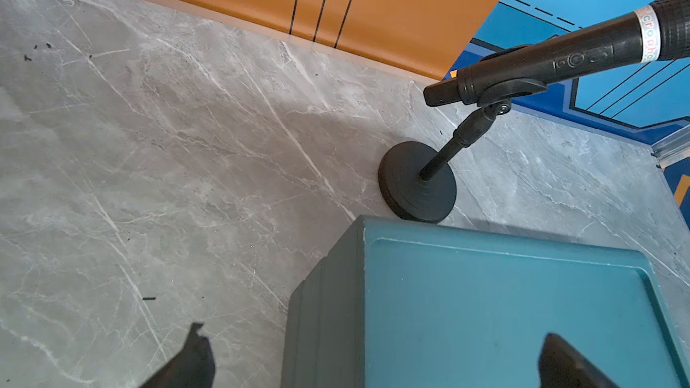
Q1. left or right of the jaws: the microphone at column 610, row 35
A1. Right.

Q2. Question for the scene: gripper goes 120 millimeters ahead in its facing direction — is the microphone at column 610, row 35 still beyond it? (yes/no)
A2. Yes.

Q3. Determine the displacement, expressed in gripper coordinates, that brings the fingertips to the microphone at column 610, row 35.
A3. Right: 167 millimeters / up: 57 millimeters / forward: 193 millimeters.

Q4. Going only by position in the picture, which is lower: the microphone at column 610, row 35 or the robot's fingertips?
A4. The robot's fingertips.

